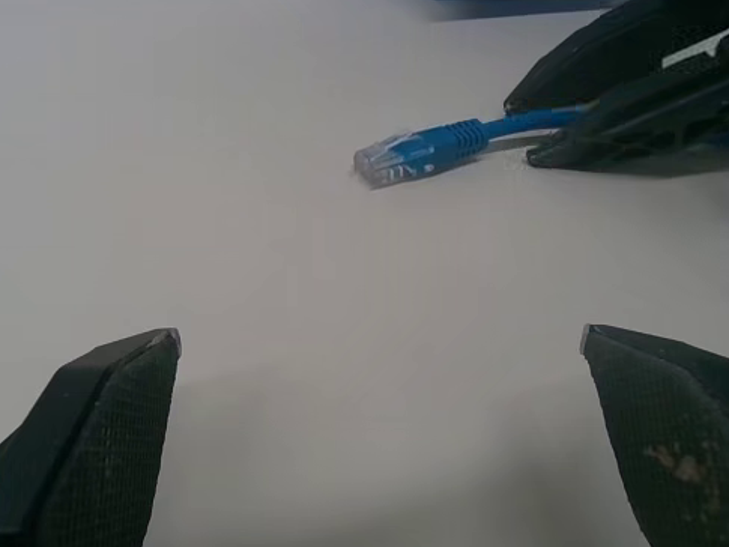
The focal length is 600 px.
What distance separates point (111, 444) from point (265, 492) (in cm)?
4.4

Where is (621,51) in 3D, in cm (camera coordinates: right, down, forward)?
(8.4, -7.3, 20.0)

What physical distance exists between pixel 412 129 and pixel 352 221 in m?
0.049

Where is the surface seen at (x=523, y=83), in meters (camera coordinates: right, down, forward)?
(0.054, -0.065, 0.208)

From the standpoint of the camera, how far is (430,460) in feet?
0.390

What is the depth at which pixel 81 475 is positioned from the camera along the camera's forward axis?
0.205 ft

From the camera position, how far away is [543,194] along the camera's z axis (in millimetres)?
186

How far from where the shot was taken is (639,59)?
203 millimetres

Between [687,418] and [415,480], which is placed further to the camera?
[415,480]

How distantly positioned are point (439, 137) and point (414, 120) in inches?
0.94

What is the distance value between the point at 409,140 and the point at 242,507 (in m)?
0.117

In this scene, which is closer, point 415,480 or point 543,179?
point 415,480

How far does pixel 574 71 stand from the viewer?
202mm

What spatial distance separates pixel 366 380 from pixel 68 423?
0.073 meters

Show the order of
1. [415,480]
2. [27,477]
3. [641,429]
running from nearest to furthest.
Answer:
[27,477], [641,429], [415,480]

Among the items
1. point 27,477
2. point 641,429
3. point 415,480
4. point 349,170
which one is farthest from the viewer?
point 349,170

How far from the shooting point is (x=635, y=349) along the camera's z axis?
0.088m

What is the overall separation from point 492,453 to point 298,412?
0.040 meters

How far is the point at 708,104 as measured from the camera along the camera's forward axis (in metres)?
0.179

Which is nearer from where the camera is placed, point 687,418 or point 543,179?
point 687,418

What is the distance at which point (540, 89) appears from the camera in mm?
205

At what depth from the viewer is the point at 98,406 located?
6.8 centimetres

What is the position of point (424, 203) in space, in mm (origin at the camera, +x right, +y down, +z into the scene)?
(17, -20, 177)
